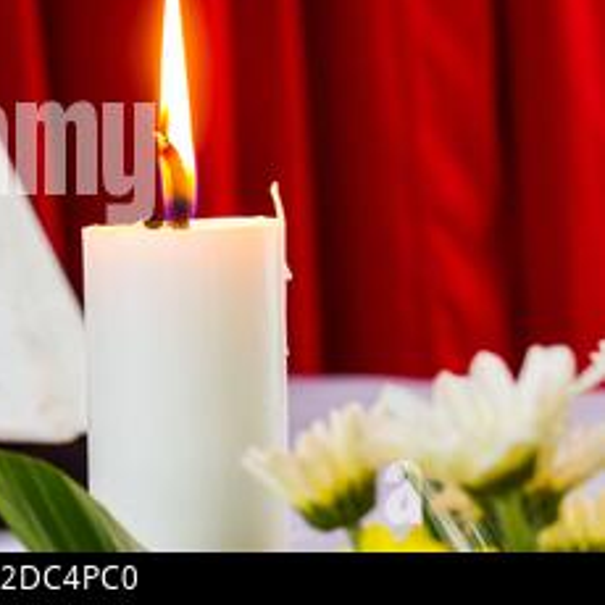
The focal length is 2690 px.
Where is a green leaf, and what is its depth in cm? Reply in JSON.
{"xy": [43, 503], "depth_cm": 57.8}
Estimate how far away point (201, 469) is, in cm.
67.9
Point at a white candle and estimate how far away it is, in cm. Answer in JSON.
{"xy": [185, 351], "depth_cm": 67.7}
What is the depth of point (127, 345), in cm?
68.1
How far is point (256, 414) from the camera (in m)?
0.683
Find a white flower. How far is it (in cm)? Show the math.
Location: (482, 419)
Edge pixels: (393, 448), (574, 390)
Size in the image = √((574 − 393)² + (448 − 390)²) = 190 px
Real size ≈ 3.7 cm
Distance = focal length × real size ÷ size in the image = 2690 × 3.7 ÷ 190 = 52.4 cm
